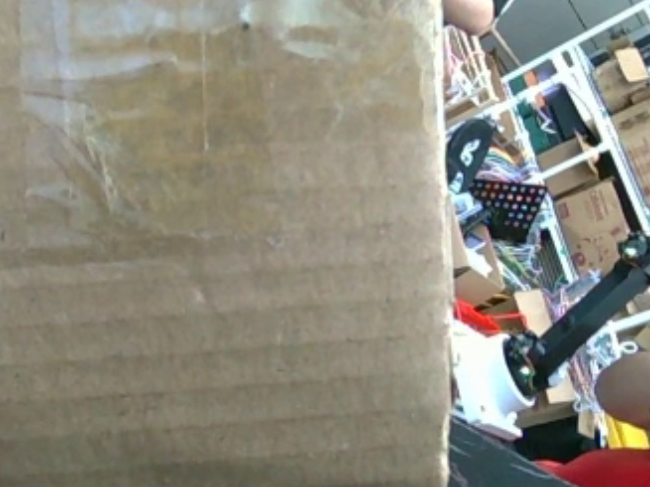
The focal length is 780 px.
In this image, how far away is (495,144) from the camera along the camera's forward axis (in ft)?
12.423

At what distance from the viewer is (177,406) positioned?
0.271 ft

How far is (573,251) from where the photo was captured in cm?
403.6

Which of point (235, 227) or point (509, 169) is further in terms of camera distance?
point (509, 169)

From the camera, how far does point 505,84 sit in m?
4.247

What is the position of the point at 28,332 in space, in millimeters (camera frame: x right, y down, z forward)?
(-31, 9, 79)

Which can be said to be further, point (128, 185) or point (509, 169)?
point (509, 169)

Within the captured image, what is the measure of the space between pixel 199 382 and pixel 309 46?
3.7 cm

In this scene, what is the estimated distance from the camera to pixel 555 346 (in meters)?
1.098

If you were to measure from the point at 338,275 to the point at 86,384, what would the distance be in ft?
0.097

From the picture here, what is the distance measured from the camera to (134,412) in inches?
3.23

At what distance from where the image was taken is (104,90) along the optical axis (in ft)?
0.254

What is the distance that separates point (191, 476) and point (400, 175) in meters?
0.040

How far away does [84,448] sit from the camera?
81 mm

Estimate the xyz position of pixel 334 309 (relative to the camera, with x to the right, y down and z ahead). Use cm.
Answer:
(0.1, 0.7, 8.4)

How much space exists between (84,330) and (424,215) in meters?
0.038

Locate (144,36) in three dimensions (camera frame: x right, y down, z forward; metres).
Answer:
(-0.018, -0.021, 0.078)

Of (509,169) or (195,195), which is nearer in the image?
(195,195)

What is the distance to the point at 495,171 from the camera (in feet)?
12.037

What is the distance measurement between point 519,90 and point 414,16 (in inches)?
178.29
